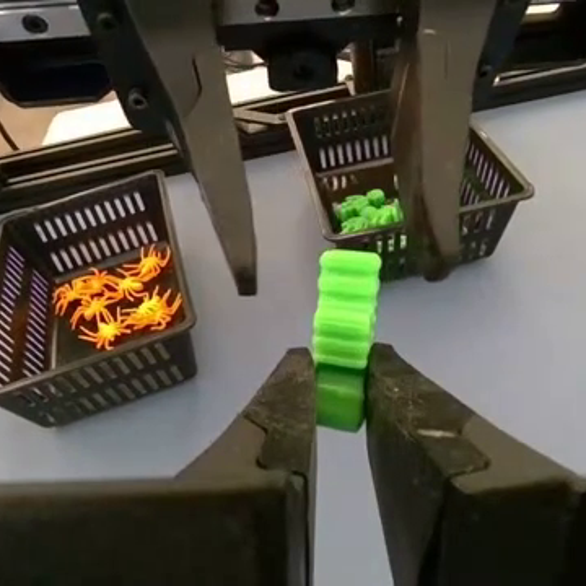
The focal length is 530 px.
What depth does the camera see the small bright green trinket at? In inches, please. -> 3.9
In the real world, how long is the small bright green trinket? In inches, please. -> 1.3
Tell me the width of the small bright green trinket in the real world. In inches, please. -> 0.4
